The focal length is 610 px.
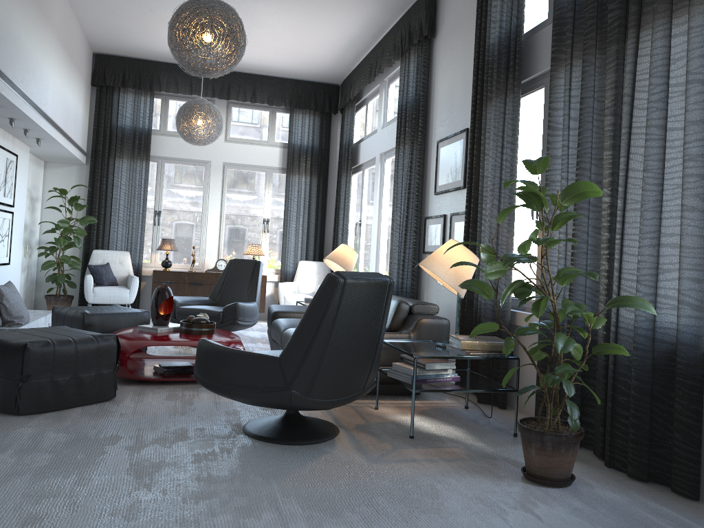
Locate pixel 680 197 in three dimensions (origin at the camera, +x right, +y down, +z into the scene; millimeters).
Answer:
(1374, -175, 2550)

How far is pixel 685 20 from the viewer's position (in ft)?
8.47

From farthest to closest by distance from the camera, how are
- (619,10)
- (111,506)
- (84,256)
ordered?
(84,256) → (619,10) → (111,506)

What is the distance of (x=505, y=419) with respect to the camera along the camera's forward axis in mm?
3517

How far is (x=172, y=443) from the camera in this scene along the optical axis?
8.90ft

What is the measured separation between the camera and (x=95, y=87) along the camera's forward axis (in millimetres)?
7795

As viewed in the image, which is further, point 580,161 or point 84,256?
point 84,256

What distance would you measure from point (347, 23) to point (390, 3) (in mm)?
692

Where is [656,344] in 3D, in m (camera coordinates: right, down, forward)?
(1.29, 0.45, 2.58)

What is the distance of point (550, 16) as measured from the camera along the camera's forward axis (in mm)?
3739

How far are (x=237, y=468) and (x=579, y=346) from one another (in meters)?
1.51

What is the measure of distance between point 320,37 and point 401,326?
3988 millimetres

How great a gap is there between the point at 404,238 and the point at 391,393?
1.89 m

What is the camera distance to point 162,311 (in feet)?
14.3

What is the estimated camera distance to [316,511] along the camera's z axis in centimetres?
208

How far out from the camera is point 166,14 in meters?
6.31

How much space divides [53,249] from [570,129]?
19.7 ft

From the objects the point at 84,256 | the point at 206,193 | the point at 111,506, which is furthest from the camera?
the point at 206,193

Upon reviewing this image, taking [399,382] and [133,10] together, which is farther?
[133,10]

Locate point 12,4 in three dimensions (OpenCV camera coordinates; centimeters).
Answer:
(-241, -167, 433)

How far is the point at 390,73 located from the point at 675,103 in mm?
4388

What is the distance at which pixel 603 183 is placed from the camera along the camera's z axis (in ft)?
9.69

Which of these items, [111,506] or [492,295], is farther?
[492,295]
